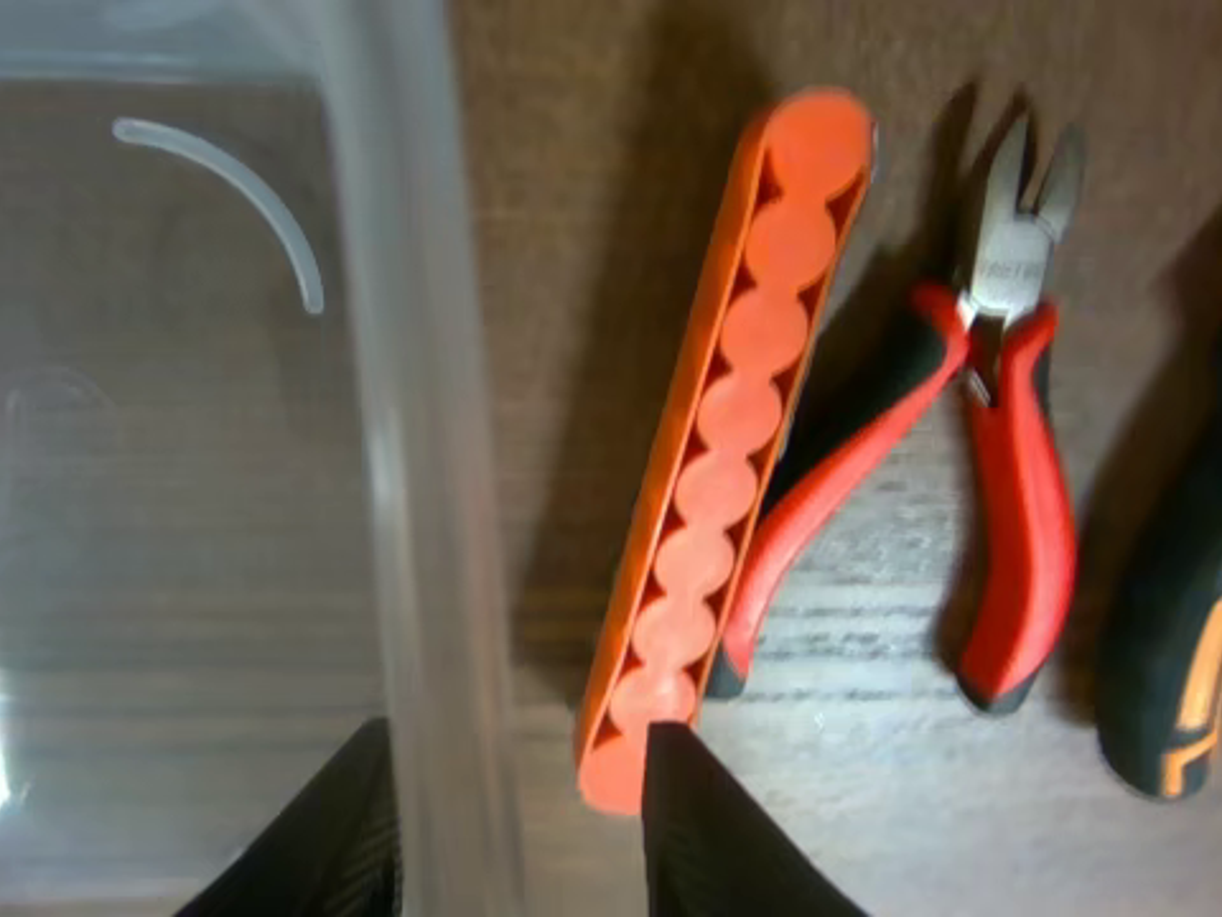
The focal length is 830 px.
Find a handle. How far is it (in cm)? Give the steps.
Location: (833, 457)
Opposite edges: (725, 629), (952, 293)
Size in the image = sqrt((952 - 725)^2 + (629 - 293)^2) = 405 px
Actual size ≈ 6.6 cm
Depth = focal length * actual size / size in the image = 830 * 6.6 / 405 = 13.5 cm
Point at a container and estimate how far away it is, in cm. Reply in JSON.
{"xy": [103, 513], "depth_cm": 14.5}
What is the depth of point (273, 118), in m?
0.123
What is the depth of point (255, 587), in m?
0.152
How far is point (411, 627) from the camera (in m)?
0.158
